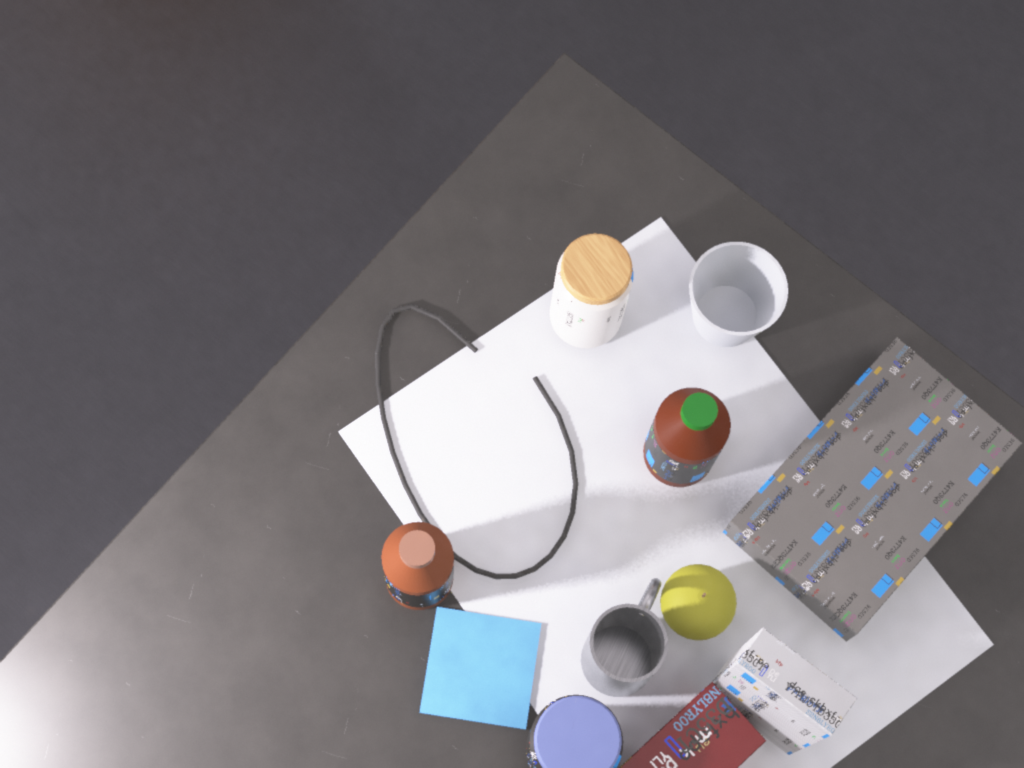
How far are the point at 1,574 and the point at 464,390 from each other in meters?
1.151

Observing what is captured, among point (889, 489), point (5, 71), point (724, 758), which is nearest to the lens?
point (724, 758)

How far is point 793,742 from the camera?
1.522 metres

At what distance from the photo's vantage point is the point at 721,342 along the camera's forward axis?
1.662m

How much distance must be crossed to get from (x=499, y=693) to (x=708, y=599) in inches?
8.00

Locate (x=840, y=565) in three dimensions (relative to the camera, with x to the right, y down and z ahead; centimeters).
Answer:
(29.0, 16.0, 158.2)

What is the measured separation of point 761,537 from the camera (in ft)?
5.205

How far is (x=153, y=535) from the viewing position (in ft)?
5.314

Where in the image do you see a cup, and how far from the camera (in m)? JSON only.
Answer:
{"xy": [736, 293], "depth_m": 1.698}

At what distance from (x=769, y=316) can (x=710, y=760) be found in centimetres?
40.9

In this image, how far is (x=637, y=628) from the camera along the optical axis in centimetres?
158.7

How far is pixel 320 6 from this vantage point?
282.3 centimetres

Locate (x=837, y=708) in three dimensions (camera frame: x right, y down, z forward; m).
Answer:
(0.256, 0.255, 1.409)

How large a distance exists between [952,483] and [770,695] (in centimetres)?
30.3

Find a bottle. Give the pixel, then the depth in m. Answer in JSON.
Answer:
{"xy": [418, 565], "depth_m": 1.486}

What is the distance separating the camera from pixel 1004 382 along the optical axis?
2685 millimetres

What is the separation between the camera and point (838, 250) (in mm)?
2736

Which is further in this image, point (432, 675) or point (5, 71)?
point (5, 71)
